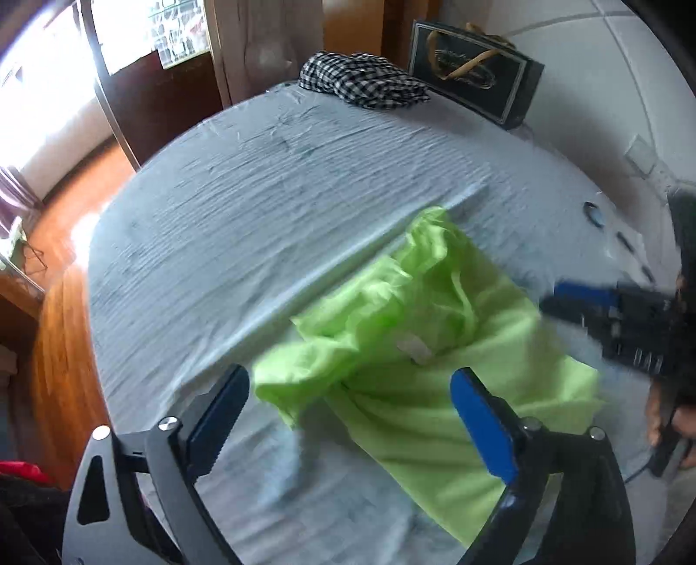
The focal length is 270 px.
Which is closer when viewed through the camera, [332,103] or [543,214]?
[543,214]

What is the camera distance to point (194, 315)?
22.0 cm

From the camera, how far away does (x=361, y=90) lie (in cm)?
37.4

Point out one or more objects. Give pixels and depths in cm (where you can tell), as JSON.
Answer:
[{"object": "black-and-white checked cloth", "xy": [366, 83], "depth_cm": 36.4}, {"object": "lime-green garment", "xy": [418, 348], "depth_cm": 18.8}, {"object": "grey bed sheet", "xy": [261, 209], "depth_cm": 28.2}, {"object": "dark gift bag", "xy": [474, 87], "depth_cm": 39.8}, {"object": "wall socket", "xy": [640, 154]}]

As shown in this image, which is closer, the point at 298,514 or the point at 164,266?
the point at 298,514

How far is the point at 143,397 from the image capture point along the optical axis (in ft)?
0.591

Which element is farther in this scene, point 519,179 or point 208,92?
point 208,92

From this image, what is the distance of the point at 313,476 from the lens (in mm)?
161

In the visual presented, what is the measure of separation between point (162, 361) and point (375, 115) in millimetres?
476

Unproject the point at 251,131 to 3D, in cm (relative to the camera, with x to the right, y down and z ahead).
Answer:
(-16.5, -26.7, 37.1)

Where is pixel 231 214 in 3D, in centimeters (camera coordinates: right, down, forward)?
(-13.6, -8.6, 27.8)

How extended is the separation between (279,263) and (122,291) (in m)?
0.202

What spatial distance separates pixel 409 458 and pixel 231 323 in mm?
182

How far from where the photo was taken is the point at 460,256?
0.717ft

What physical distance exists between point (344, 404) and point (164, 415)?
163 millimetres

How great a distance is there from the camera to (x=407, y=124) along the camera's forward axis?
0.385 meters

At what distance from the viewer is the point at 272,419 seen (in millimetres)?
180

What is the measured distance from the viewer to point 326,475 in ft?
0.532
